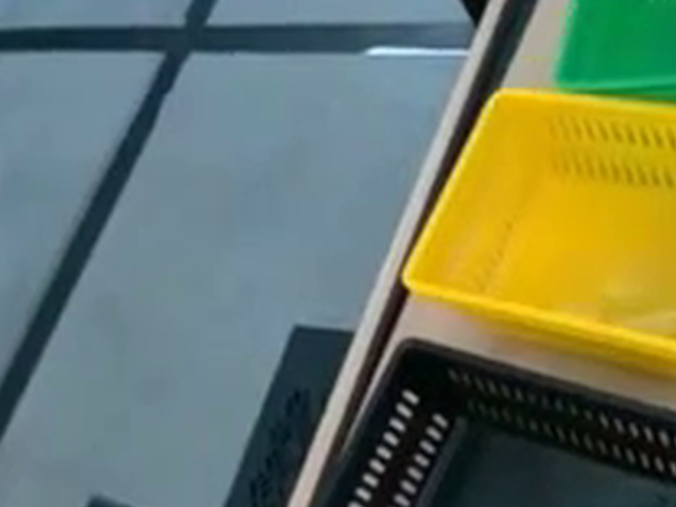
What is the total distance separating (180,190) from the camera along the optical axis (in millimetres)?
2149

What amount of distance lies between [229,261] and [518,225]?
58.12 inches

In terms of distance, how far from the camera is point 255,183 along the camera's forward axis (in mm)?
2055

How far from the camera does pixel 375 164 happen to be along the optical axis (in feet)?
6.333

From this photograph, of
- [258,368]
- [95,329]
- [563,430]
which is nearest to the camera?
[563,430]

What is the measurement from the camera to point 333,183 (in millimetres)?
1957

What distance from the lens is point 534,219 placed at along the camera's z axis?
1.753 feet

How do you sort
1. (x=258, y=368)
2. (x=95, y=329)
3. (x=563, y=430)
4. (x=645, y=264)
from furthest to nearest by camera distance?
(x=95, y=329) → (x=258, y=368) → (x=645, y=264) → (x=563, y=430)

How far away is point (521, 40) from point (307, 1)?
1677mm

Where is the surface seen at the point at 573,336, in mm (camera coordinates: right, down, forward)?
(102, 36, 445)

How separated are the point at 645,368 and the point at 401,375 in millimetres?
110

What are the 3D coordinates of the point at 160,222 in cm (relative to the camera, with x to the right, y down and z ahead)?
(-33.0, -5.3, 212.8)

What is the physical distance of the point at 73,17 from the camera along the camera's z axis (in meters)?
2.659

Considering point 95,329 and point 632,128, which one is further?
point 95,329

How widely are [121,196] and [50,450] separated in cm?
54.7

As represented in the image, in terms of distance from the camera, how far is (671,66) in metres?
0.531

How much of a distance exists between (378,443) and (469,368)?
0.056 meters

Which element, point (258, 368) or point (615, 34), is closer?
point (615, 34)

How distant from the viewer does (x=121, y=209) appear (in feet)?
7.238

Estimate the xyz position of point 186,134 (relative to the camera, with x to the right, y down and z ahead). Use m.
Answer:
(-0.292, -0.231, 2.234)

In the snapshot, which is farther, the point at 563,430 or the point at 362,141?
the point at 362,141

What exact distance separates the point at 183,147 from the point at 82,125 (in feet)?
1.047

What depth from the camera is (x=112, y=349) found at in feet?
6.588
